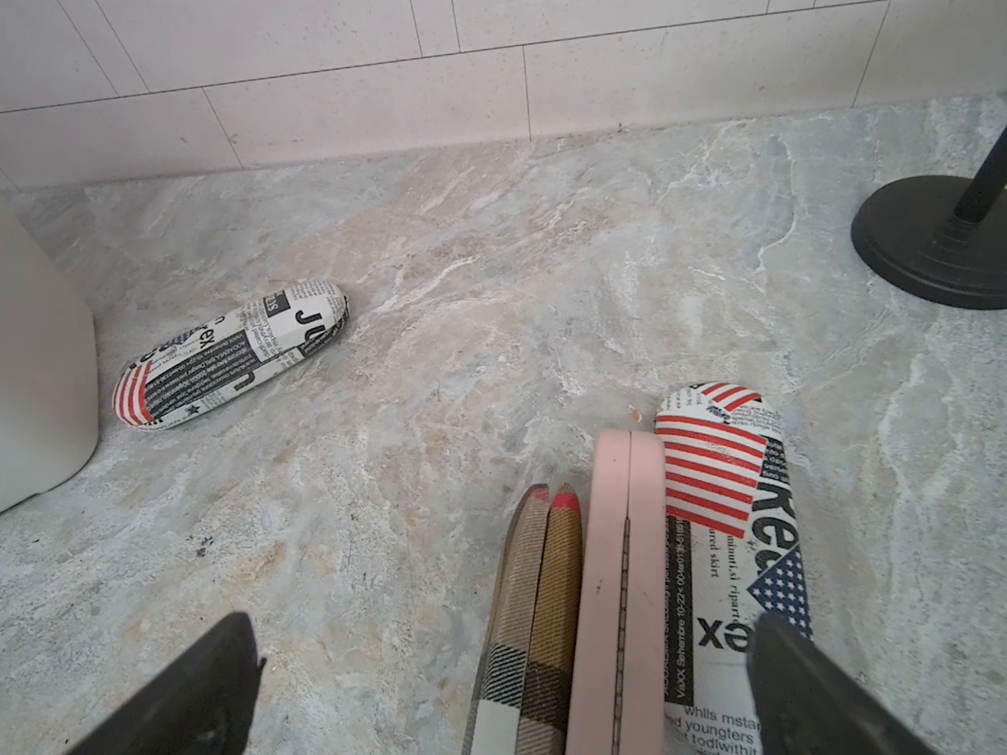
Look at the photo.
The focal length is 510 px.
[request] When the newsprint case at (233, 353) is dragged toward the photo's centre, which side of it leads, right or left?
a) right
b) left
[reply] a)
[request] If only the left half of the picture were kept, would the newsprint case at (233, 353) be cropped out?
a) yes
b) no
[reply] b)
